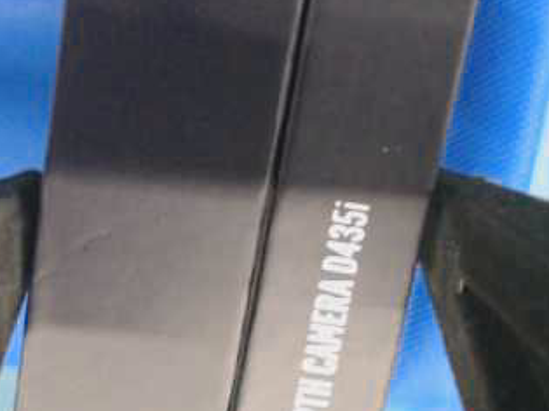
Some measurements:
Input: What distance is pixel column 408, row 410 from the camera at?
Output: 10.5 inches.
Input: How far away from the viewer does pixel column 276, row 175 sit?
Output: 5.9 inches.
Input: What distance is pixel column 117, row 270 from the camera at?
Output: 6.0 inches.
